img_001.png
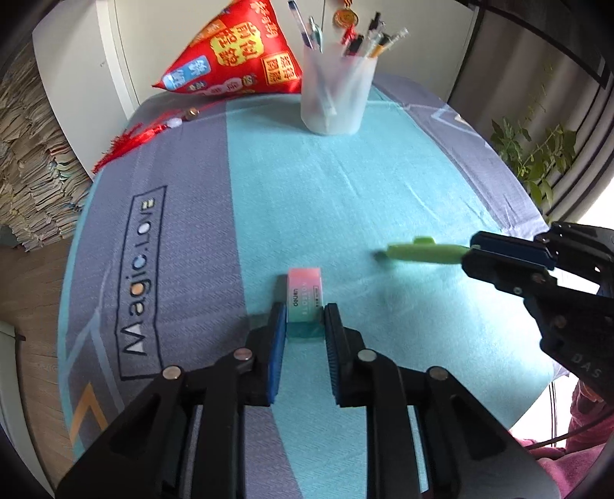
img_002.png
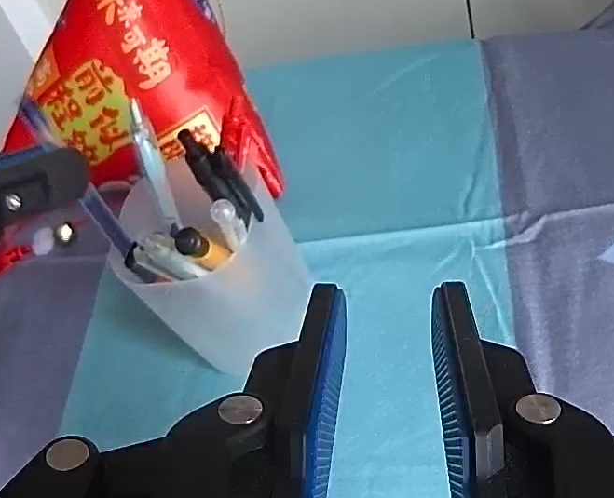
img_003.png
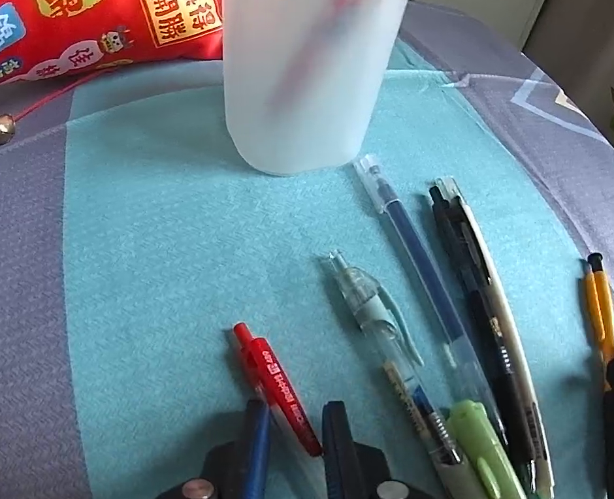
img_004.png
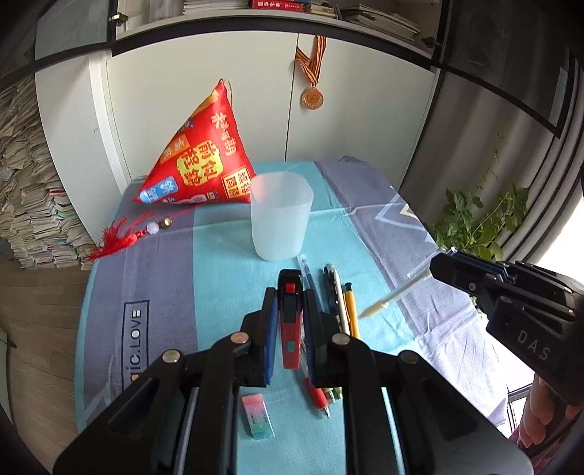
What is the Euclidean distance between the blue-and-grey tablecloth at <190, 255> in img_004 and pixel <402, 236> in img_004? Straight line: 336mm.
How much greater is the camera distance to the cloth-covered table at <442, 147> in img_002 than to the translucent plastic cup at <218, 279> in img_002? The gap is 122mm.
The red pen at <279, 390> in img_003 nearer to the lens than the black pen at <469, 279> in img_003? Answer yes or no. yes
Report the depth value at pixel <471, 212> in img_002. Close to 305mm.
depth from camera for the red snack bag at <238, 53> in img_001 Roughly 198mm.
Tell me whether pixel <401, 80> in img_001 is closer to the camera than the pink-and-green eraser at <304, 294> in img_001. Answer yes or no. no
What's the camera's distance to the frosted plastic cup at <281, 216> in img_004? It's roughly 235mm from the lens.
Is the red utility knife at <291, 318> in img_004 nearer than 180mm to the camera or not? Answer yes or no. yes
